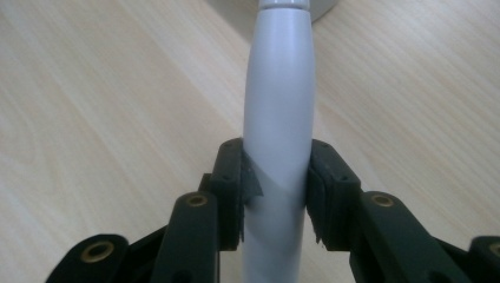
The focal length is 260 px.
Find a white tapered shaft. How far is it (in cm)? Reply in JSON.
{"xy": [280, 76], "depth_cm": 8.1}
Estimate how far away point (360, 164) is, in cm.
19.5
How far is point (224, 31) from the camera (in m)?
0.221
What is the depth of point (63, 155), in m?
0.193
